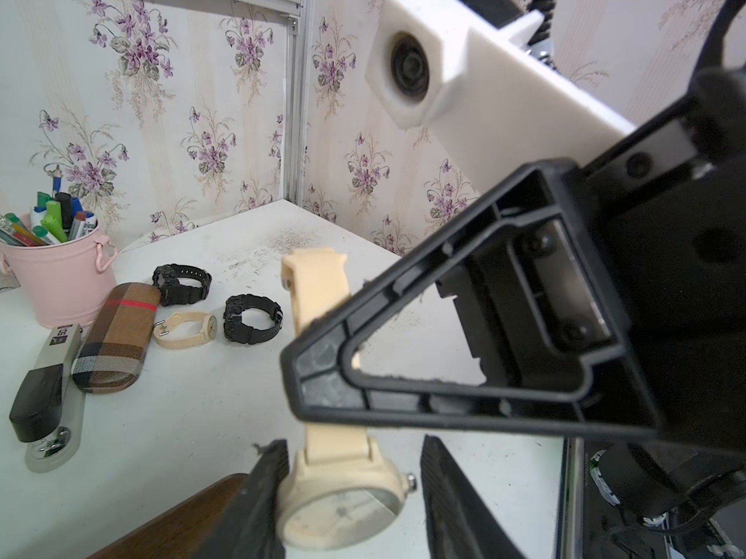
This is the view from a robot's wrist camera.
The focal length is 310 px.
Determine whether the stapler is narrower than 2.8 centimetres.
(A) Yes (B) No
B
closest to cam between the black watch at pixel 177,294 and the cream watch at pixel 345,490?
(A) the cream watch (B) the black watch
A
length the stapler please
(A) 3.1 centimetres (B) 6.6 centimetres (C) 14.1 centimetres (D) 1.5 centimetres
C
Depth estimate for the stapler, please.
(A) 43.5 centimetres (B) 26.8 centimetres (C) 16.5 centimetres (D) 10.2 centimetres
B
